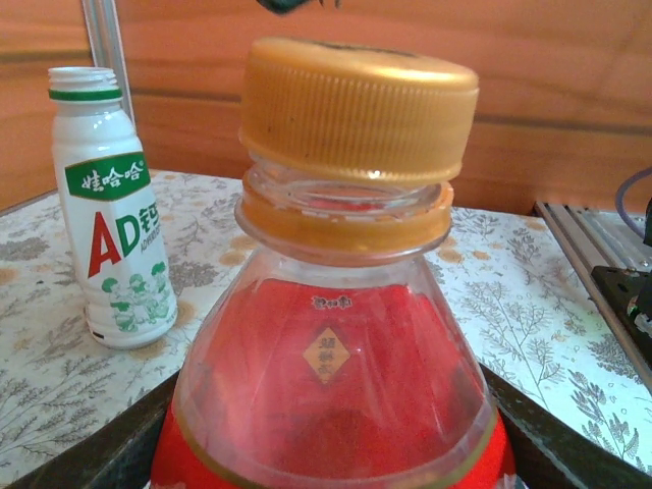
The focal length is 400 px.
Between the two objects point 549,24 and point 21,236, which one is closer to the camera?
point 21,236

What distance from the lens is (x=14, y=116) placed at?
1.830ft

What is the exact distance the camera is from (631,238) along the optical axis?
525 mm

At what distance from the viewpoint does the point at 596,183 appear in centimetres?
60.1

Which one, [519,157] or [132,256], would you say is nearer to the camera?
[132,256]

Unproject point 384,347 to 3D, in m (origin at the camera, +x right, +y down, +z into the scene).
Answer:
(0.010, 0.017, 0.066)

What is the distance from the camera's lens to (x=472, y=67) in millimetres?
564

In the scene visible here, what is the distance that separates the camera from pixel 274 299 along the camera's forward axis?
0.07 m

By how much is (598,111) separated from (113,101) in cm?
61.1

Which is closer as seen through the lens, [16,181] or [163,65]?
[16,181]

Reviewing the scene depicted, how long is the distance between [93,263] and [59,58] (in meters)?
0.52

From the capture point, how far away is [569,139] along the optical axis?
58.0cm

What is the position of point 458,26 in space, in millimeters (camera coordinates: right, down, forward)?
(183, -300, 545)

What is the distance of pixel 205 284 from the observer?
1.293 ft

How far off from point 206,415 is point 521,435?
0.05 metres

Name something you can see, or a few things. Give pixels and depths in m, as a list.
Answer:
- red bottle (326, 378): 0.064 m
- white bottle (115, 204): 0.256 m

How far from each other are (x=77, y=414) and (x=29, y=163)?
494 mm

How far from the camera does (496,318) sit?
36.7 centimetres
